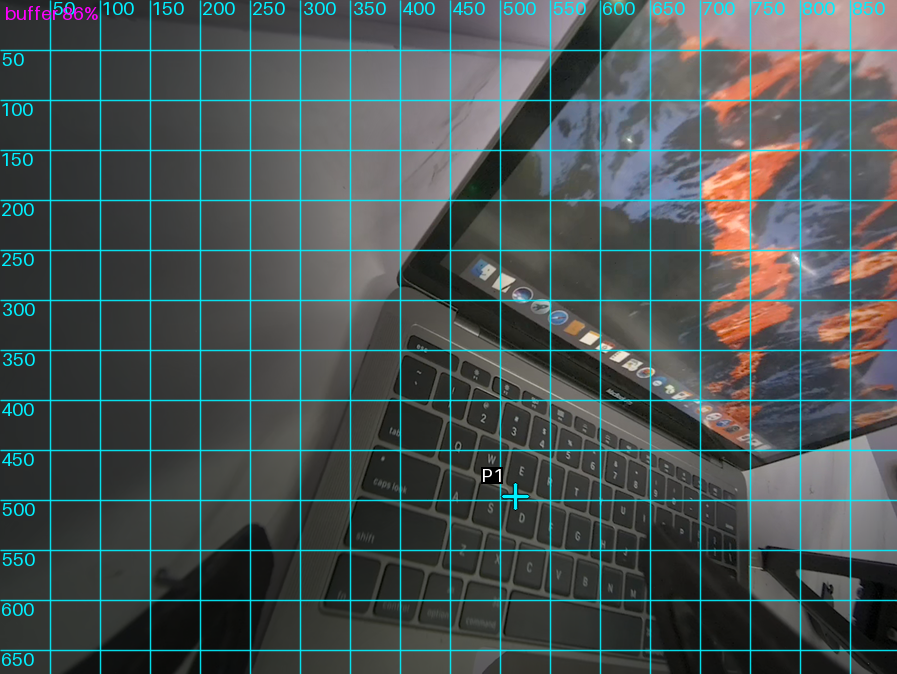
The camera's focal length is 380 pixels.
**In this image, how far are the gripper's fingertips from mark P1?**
9.3 cm, roughly.

